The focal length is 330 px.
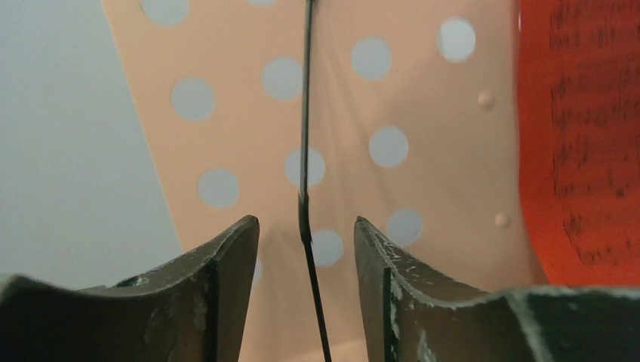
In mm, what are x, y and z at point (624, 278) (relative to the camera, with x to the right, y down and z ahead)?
(147, 46, 156)

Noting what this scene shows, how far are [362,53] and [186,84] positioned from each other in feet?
0.275

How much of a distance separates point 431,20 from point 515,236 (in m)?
0.119

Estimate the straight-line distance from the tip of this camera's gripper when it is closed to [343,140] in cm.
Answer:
4.4

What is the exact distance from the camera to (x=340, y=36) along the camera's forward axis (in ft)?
0.502

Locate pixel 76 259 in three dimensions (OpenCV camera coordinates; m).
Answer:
(-0.120, 0.038, 0.160)

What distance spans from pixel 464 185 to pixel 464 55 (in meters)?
0.064

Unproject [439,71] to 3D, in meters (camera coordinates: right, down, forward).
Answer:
(0.058, -0.054, 0.157)

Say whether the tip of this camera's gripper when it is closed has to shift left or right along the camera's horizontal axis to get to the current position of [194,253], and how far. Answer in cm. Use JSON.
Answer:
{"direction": "left", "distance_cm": 3.1}

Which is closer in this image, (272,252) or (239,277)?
(239,277)

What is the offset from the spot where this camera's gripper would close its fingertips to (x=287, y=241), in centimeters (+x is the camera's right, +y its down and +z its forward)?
(-1.0, 1.2, 1.7)

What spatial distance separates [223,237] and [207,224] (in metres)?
0.055

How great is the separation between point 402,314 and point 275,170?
0.356ft

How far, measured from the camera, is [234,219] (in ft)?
0.534

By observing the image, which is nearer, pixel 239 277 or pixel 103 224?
pixel 239 277

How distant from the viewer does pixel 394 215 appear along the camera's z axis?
167mm

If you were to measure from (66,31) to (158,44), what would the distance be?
4.1cm

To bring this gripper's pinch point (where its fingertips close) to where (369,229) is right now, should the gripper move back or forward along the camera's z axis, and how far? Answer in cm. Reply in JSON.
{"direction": "back", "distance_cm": 2.9}

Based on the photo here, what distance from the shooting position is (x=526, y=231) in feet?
0.559

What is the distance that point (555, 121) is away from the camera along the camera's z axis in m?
0.163

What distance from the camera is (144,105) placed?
15.1 cm

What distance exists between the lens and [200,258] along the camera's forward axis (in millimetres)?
91

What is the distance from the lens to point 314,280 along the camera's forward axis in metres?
0.170

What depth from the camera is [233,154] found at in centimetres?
15.8
